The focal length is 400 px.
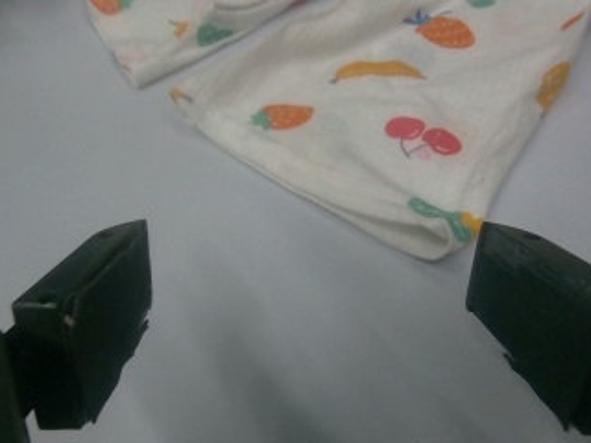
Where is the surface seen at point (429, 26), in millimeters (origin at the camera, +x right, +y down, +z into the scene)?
(73, -108, 226)

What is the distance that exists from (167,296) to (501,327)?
10.9 centimetres

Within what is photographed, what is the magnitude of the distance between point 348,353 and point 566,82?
0.165 meters

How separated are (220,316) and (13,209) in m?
0.120

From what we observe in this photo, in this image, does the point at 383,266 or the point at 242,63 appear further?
the point at 242,63

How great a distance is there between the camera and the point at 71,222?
171 mm

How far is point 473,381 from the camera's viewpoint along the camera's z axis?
0.121 meters

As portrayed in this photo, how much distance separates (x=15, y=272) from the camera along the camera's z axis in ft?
0.520

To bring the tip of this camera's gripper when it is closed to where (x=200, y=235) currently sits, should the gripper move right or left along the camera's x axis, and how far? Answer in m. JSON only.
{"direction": "left", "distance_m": 0.040}

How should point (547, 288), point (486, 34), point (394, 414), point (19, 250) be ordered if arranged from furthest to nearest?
1. point (486, 34)
2. point (19, 250)
3. point (394, 414)
4. point (547, 288)

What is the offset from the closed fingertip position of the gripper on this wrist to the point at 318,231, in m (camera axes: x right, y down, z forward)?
(0.007, -0.002, 0.044)

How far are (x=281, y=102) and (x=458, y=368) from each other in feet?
0.474

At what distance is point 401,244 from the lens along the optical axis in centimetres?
15.0

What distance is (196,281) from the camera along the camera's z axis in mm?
149

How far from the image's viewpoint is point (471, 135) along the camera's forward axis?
0.588 ft

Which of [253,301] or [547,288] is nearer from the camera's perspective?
[547,288]

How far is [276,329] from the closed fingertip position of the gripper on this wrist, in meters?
0.038

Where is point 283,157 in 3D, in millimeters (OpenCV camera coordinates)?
(-6, -29, 182)

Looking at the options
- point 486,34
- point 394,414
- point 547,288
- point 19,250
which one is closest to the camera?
point 547,288

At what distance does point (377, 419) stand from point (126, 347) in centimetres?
7.7

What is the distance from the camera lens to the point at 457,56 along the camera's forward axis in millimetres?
214

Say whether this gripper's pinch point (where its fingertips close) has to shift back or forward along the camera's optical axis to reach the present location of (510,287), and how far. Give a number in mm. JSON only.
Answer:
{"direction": "back", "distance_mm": 31}

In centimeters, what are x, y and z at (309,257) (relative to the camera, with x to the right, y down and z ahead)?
(0.5, 1.3, 15.1)

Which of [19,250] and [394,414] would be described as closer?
[394,414]

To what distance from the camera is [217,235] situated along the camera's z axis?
0.160 m

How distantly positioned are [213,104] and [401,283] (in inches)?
5.31

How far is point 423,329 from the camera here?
13.1 centimetres
